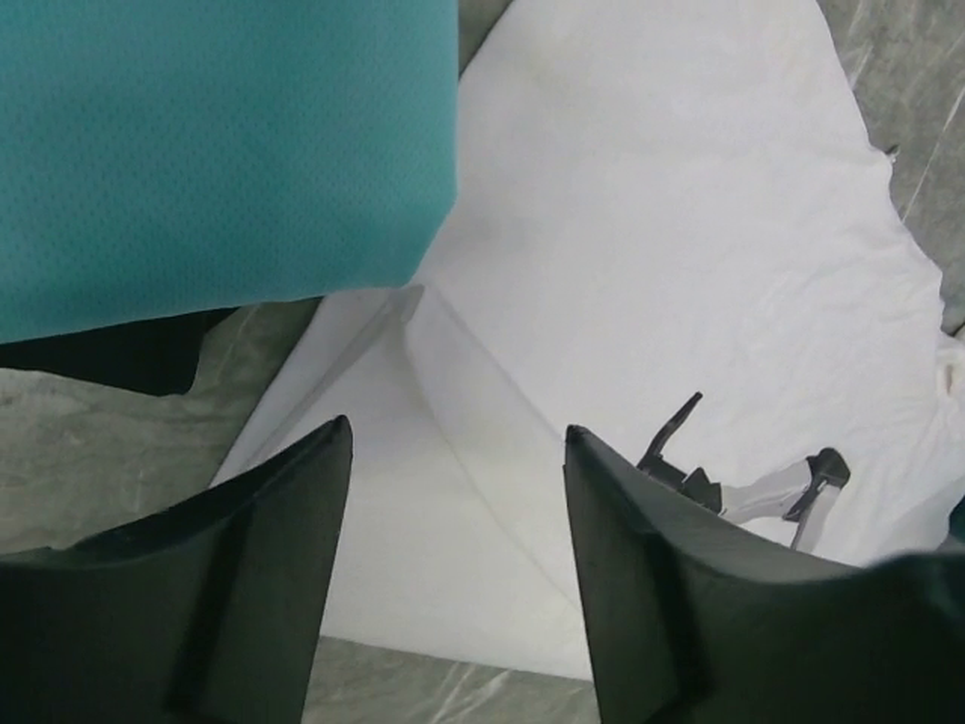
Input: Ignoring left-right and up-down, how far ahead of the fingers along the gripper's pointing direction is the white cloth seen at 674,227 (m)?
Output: Approx. 0.135m.
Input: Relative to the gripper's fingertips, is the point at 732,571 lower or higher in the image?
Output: In the image, the point at 732,571 appears lower than the gripper's fingertips.
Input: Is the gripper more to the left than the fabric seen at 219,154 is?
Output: no
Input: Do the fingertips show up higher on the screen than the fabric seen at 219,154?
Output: No.
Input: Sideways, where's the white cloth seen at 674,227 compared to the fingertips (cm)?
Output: 9.1cm to the right, approximately.
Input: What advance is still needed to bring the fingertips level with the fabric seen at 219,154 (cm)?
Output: Approx. 1.1cm.
